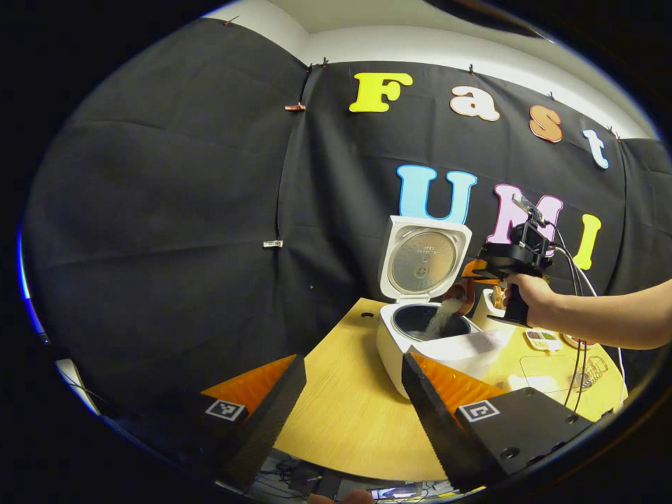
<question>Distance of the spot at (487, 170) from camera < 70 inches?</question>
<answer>Yes</answer>
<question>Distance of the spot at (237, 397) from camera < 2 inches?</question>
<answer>No</answer>
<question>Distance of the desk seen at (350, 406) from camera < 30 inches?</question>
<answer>Yes</answer>
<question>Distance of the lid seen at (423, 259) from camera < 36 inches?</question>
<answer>Yes</answer>
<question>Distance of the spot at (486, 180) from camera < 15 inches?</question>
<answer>No</answer>
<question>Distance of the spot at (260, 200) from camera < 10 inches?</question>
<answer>No</answer>
